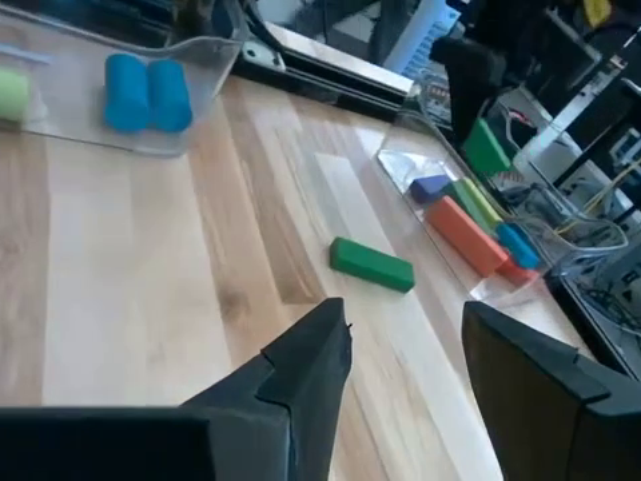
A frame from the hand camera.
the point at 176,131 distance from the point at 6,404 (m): 0.223
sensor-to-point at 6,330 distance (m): 0.213
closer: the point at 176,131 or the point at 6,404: point at 6,404
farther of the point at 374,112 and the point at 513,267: point at 374,112
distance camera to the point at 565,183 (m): 3.393
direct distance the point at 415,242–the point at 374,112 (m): 0.223
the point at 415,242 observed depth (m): 0.427
